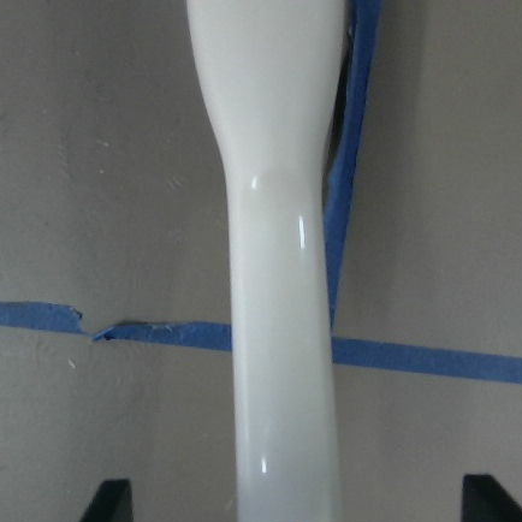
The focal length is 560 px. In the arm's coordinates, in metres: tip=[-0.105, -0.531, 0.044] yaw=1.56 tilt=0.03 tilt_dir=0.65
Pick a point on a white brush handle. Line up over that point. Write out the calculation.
White brush handle: at (267, 54)
Going straight down, the gripper lands at: (295, 494)
Error right in the picture ≈ -0.007 m
Error up in the picture ≈ 0.116 m
Picture right, in the arm's axes = (cos(yaw), sin(yaw)) = (cos(1.56), sin(1.56)) = (0.011, 1.000)
Picture up, in the arm's axes = (-sin(yaw), cos(yaw)) = (-1.000, 0.011)
Move = error right · picture right + error up · picture up = -0.007 · (0.011, 1.000) + 0.116 · (-1.000, 0.011) = (-0.116, -0.006) m
Goal = tip + move = (-0.105, -0.531) + (-0.116, -0.006) = (-0.221, -0.537) m
Distance to move = √((-0.116)² + (-0.006)²) = 0.116 m
Lined up already (within 0.02 m)? 0.116 ≥ 0.02, so no
